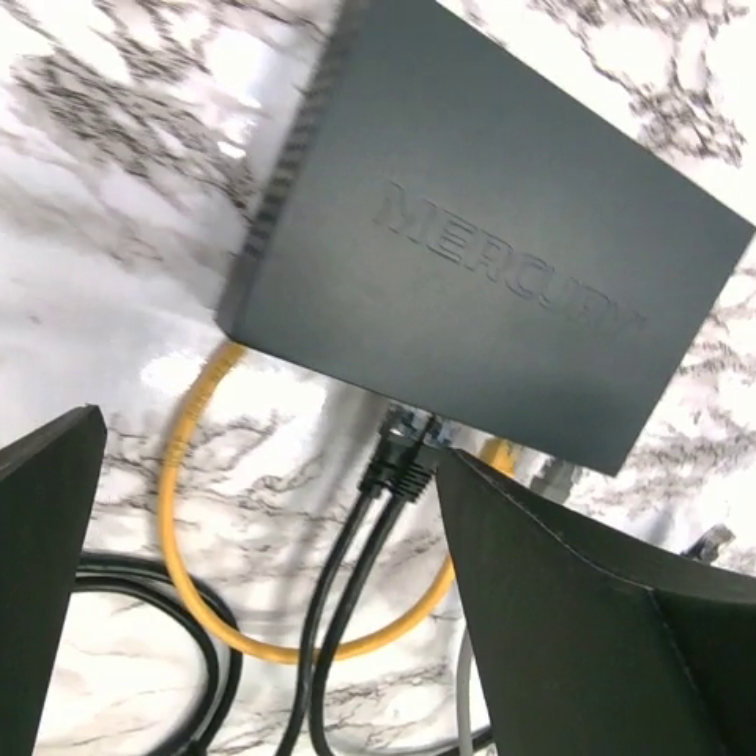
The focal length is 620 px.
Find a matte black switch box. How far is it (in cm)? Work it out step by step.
Pixel: (470, 251)
Edge pixels: (425, 408), (561, 91)
Apparent size = √((561 − 425)² + (408 − 91)²) = 345 px
Actual size ≈ 9.7 cm
Distance = focal length × actual size ÷ apparent size = 620 × 9.7 ÷ 345 = 17.4 cm
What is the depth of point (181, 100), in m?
0.17
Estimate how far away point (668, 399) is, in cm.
28.6
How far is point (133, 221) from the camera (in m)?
0.17
